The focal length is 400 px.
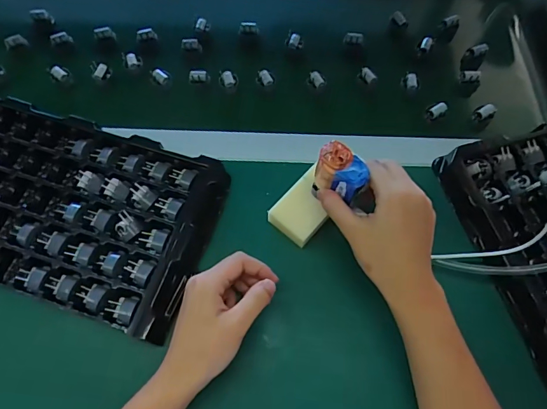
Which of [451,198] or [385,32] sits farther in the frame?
[385,32]

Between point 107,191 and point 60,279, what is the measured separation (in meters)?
0.103

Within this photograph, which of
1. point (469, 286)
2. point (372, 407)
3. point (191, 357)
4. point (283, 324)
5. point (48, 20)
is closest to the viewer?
point (191, 357)

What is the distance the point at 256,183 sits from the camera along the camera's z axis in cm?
48.0

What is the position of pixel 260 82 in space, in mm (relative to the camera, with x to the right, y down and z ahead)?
(-17, -162, 534)

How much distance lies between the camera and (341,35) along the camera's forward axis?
22.71 inches

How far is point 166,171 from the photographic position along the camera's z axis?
455 mm

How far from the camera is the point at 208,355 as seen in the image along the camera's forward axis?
0.337 m

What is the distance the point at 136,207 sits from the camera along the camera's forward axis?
1.429 ft

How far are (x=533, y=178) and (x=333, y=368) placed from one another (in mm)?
306

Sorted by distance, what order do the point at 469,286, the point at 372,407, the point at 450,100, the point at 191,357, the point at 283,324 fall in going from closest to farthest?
the point at 191,357 → the point at 372,407 → the point at 283,324 → the point at 469,286 → the point at 450,100

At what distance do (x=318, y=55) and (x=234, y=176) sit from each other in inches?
8.81

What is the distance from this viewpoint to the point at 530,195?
45.3cm

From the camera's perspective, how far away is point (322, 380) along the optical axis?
38.9 centimetres

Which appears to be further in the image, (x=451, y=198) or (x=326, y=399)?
(x=451, y=198)

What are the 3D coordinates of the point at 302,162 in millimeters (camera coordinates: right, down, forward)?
(35, -50, 482)

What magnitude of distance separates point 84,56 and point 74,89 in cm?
5.4

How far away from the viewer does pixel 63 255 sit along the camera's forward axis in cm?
41.3

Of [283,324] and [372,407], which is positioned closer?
[372,407]

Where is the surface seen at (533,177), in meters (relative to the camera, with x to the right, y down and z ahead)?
(0.292, -0.030, 0.454)

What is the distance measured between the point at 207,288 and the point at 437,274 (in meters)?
0.289

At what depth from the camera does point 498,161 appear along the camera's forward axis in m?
0.466

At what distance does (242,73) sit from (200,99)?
0.067 m
